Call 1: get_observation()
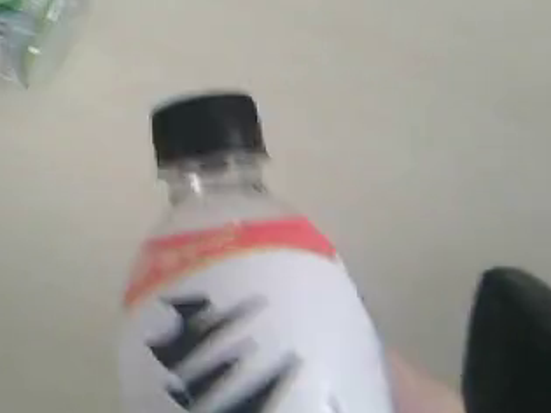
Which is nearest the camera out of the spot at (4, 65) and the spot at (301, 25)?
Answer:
The spot at (4, 65)
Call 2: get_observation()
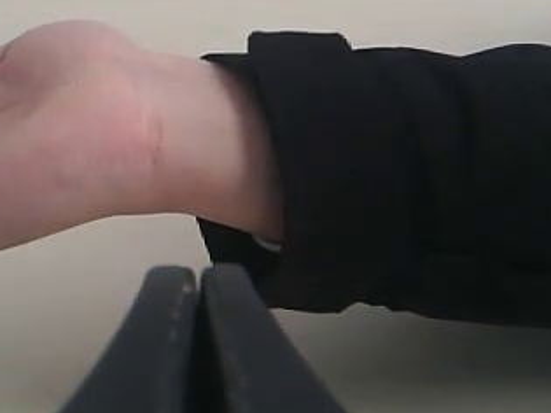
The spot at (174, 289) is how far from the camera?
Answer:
~10.8 cm
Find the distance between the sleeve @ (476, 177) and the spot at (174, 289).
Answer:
~16.4 cm
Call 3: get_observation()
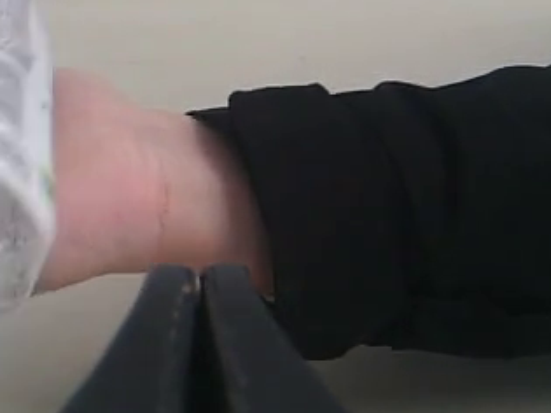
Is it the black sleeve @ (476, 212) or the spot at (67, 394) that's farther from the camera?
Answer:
The spot at (67, 394)
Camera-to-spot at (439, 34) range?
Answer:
~57.5 cm
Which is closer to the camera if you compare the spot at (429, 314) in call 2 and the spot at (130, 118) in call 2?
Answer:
The spot at (130, 118) in call 2
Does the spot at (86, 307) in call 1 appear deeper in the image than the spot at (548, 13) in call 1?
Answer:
Nope
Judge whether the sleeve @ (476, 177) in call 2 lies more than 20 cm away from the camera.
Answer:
Yep
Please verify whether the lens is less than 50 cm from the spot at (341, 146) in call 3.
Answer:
Yep
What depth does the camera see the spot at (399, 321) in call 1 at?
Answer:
~42.7 cm
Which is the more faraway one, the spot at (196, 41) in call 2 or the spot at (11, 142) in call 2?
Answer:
The spot at (196, 41) in call 2
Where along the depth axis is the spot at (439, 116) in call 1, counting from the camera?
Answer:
~45.1 cm
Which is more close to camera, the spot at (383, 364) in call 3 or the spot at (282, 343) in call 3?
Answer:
The spot at (282, 343) in call 3
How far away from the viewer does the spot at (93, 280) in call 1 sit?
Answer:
~40.6 cm
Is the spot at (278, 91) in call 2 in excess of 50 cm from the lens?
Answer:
Nope
